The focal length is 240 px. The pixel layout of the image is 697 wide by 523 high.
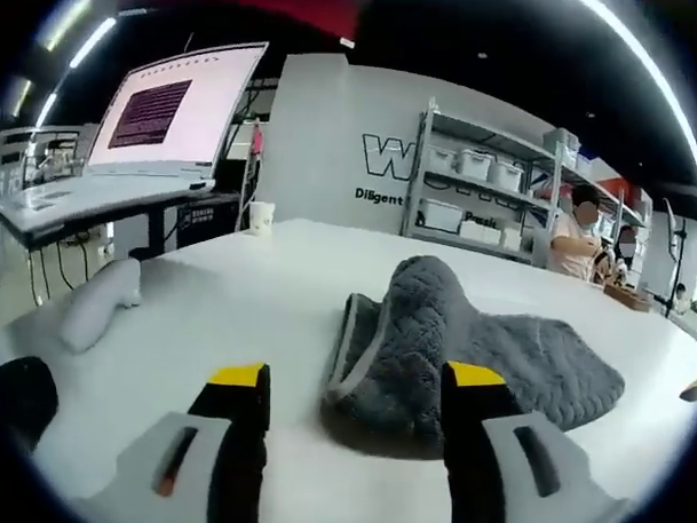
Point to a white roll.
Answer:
(97, 306)

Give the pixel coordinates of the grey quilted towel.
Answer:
[452,340]

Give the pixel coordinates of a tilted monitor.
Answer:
(177, 105)

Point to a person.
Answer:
[572, 231]

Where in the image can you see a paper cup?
[261,218]

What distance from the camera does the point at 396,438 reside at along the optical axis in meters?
0.13

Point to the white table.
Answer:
[212,317]

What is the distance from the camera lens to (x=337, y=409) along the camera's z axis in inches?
6.03

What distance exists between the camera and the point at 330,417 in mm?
145

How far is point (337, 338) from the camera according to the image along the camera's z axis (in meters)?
0.27

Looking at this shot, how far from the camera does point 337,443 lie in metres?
0.12
